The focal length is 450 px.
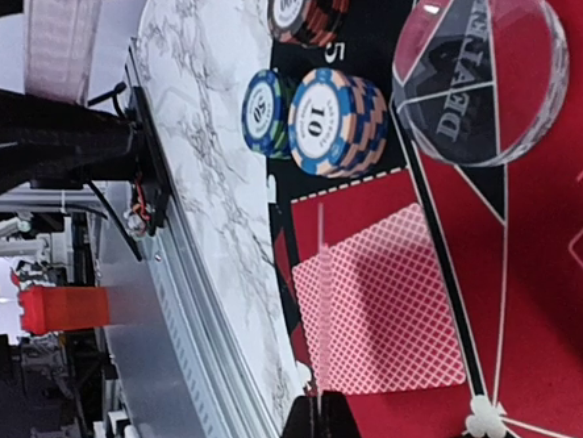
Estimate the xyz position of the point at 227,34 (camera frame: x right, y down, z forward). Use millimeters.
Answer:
(-45, -126, 293)

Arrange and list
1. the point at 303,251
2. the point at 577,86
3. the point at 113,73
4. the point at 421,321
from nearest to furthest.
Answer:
the point at 577,86
the point at 421,321
the point at 303,251
the point at 113,73

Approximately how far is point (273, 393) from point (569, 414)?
0.177 m

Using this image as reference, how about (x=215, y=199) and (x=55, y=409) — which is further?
(x=55, y=409)

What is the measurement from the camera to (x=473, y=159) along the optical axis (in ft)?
0.404

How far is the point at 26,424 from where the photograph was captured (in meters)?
2.560

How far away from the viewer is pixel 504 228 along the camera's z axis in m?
0.121

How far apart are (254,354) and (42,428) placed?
3.179 metres

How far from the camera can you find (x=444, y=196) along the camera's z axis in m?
0.141

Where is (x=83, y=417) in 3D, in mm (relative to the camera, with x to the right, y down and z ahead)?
(-1348, 1301, 2562)

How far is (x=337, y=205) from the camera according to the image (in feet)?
0.620

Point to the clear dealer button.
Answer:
[479, 82]

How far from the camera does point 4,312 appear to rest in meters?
2.990

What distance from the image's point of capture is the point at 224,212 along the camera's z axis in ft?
0.976

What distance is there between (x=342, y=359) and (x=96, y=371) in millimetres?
3275

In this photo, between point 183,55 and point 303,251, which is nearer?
point 303,251

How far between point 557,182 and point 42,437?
315.0 cm

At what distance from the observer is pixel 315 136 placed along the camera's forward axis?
0.166 meters
